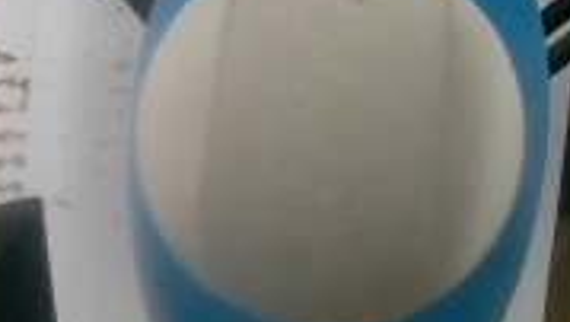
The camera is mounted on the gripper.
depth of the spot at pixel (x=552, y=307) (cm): 42
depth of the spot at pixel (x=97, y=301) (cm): 29
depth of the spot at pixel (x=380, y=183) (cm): 8
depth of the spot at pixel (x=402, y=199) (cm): 8
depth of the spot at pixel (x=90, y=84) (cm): 29
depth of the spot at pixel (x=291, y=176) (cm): 8
